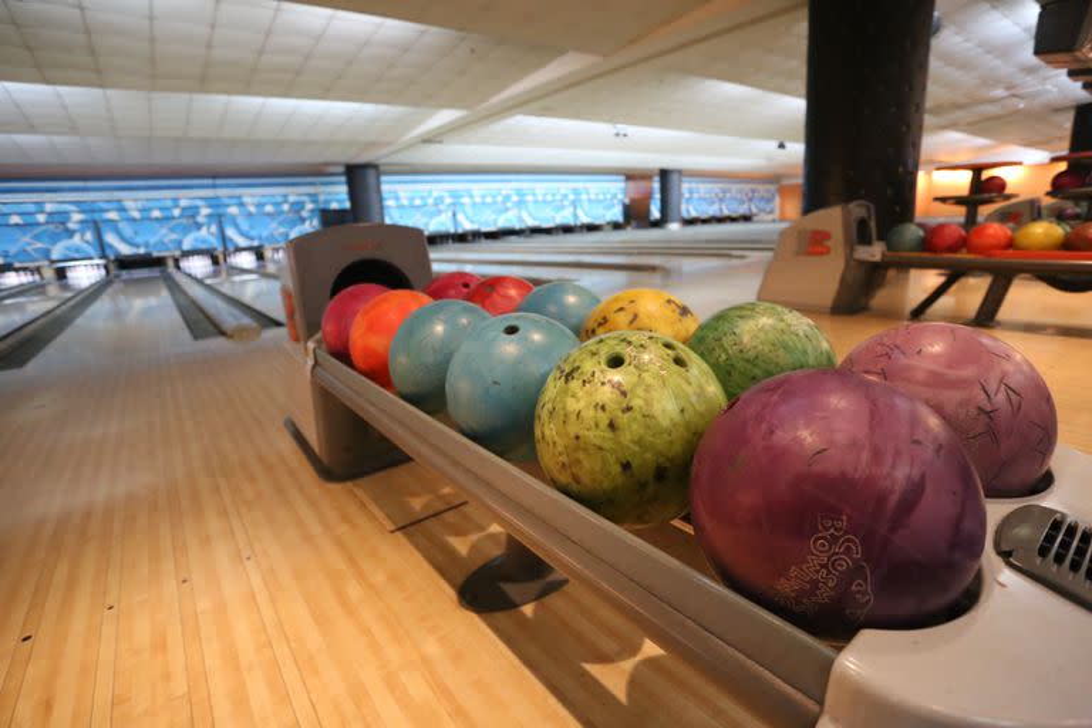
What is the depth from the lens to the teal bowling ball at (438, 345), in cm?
140.0
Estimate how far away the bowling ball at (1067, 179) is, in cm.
505.1
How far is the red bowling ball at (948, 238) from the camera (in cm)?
337.5
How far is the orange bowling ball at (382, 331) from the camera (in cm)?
164.6
